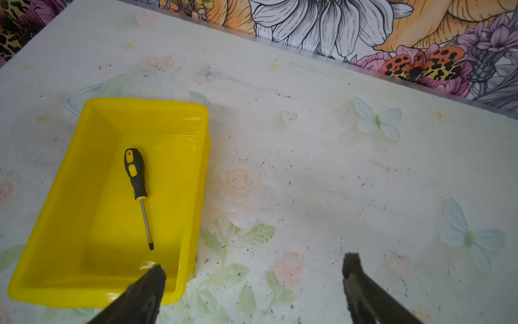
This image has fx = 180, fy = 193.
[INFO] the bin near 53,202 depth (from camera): 21.7 centimeters
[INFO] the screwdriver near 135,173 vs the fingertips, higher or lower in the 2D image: higher
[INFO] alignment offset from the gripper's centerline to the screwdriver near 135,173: left 18.2 centimeters, down 4.5 centimeters
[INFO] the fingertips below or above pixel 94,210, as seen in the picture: below
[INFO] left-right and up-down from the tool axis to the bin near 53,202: left 23.8 centimeters, down 4.2 centimeters
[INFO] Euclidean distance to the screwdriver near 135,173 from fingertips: 26.7 centimeters
